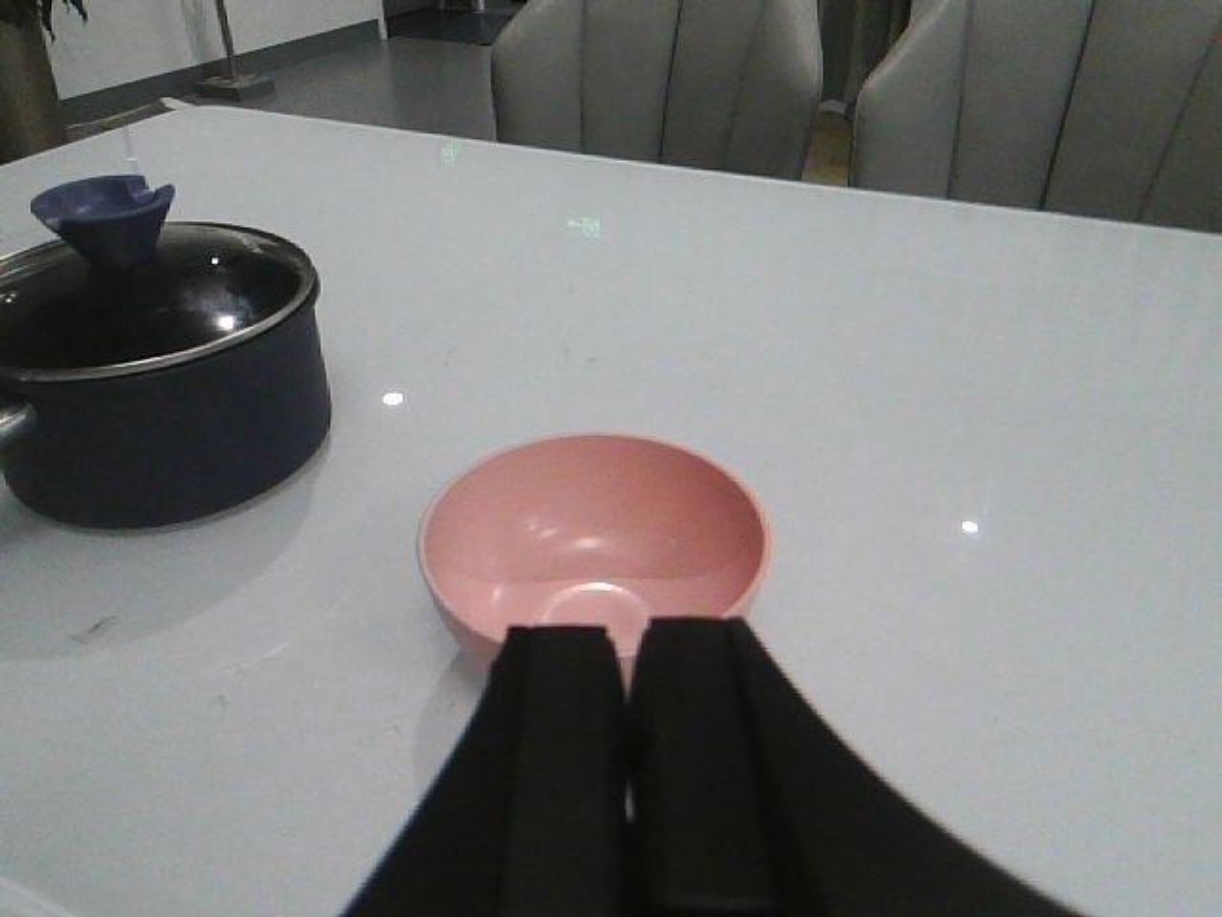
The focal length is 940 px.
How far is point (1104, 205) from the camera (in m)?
1.153
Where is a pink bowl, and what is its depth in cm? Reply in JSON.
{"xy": [617, 533], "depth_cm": 42.3}
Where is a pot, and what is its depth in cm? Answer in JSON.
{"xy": [163, 381], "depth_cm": 40.7}
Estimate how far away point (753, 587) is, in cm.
33.3
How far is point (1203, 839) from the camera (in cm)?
31.9
